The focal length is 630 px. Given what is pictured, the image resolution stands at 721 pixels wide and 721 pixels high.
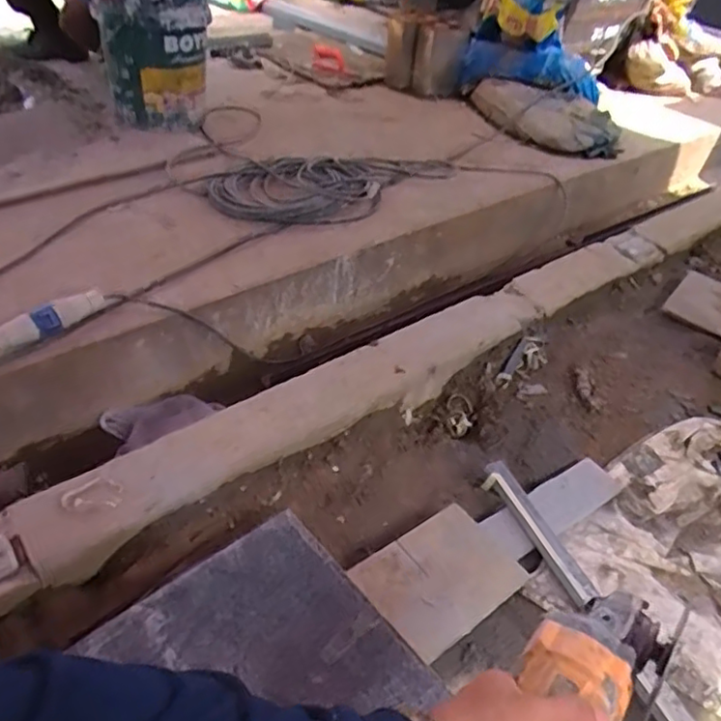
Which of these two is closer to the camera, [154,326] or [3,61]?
[154,326]

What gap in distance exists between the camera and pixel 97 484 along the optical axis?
2.648 ft

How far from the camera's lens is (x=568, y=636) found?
450 millimetres

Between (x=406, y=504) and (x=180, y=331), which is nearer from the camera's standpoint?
(x=406, y=504)

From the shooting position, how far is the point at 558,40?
2030mm

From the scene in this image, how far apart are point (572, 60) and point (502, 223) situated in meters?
0.830

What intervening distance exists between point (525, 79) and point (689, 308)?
1.134 meters

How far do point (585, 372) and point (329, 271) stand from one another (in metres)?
0.576

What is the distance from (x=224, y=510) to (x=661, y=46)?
7.710 ft

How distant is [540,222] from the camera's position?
1.751 m

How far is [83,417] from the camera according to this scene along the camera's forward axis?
3.679 feet

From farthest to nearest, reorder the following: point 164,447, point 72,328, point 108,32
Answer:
point 108,32 > point 72,328 > point 164,447

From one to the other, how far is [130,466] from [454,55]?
6.198 ft

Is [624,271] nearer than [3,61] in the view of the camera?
Yes

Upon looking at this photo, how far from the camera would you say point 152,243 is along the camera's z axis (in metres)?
1.374

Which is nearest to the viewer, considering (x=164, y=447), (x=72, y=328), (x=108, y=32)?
(x=164, y=447)

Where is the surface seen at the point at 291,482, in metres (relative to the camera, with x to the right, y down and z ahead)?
(-0.100, 0.176, 0.902)

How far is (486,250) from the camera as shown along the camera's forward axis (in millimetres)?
1687

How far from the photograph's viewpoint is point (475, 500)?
2.996 ft

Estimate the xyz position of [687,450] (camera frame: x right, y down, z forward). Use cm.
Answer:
(51.8, 14.3, 99.1)

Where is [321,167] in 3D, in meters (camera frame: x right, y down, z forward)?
(-0.099, -0.488, 1.584)

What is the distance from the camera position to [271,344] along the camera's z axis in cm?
136.9

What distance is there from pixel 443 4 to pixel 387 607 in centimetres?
250.7
